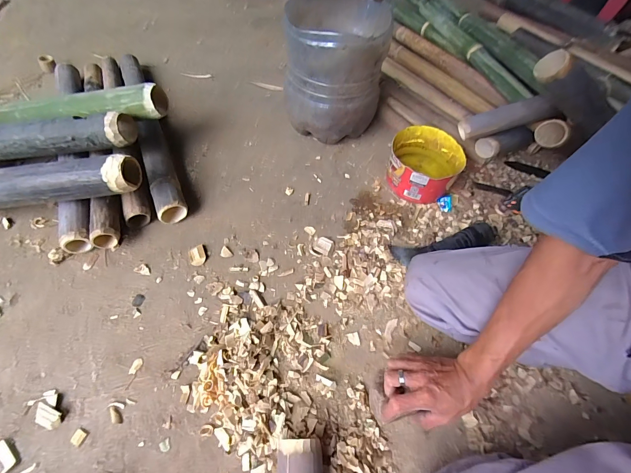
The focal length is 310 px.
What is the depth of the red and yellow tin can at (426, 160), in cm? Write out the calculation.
Edge pixels: (388, 164), (466, 164)
Physical size ≈ 18.1 cm
Size in the image = 466 - 388 = 78 px
Depth = focal length × physical size / size in the image = 310 × 18.1 / 78 = 71.9 cm
